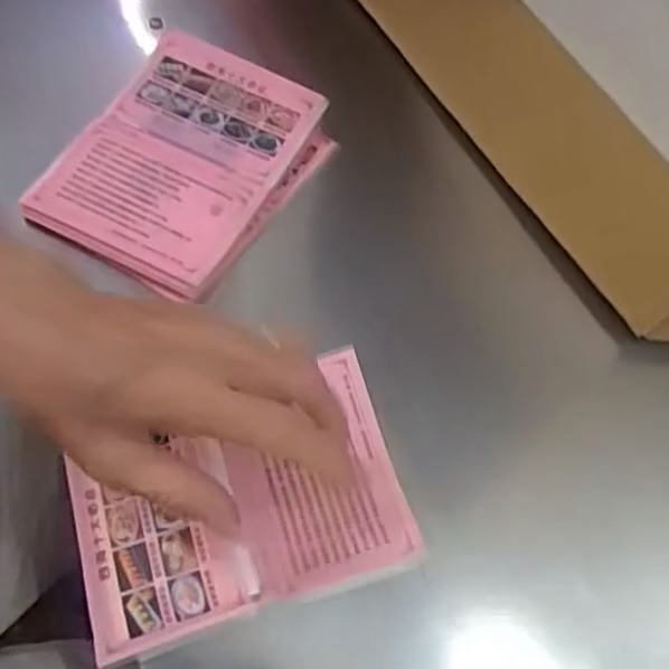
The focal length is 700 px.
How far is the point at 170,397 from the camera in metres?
0.26

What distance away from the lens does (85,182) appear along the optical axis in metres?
0.43

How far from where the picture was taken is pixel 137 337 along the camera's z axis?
10.59 inches

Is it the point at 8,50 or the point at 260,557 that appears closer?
the point at 260,557

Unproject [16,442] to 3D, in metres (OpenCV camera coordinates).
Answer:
(-0.249, 0.084, 0.551)

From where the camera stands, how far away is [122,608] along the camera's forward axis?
32.8cm

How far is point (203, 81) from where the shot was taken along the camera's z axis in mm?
464

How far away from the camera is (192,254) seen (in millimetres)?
409

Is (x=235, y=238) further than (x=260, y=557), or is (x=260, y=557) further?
(x=235, y=238)

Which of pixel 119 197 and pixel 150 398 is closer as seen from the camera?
pixel 150 398

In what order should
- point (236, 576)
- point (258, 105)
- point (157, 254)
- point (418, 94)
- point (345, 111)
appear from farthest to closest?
point (345, 111)
point (418, 94)
point (258, 105)
point (157, 254)
point (236, 576)

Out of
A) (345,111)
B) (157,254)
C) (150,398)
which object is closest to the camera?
(150,398)

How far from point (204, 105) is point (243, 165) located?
5.4 centimetres

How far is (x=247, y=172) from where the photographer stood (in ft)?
1.44

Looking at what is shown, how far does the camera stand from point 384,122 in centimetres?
56.7

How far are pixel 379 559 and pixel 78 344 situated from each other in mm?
182

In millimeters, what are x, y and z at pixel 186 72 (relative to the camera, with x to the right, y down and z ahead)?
(-98, -174, 467)

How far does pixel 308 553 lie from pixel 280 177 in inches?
9.05

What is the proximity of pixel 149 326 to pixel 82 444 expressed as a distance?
53 mm

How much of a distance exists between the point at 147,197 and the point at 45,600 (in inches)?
13.58

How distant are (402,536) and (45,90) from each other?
0.46 metres

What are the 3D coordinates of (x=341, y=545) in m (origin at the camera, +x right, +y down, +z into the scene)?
(0.004, 0.107, 0.359)

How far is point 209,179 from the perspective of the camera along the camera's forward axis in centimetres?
43.6
